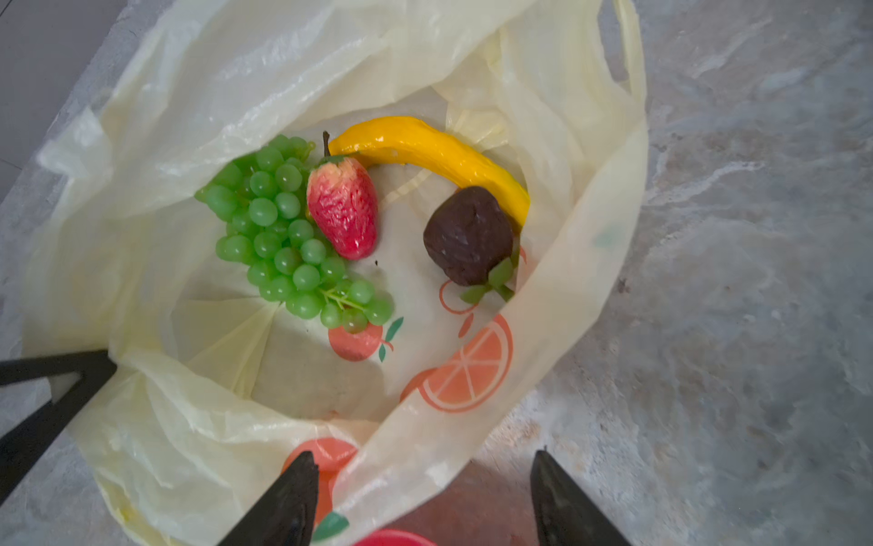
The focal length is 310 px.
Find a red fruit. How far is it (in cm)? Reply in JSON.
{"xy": [341, 192], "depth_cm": 21.6}
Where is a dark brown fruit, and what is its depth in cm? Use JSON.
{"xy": [468, 230], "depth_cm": 18.9}
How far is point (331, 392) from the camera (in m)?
0.235
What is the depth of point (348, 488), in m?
0.148
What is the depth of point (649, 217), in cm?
22.7
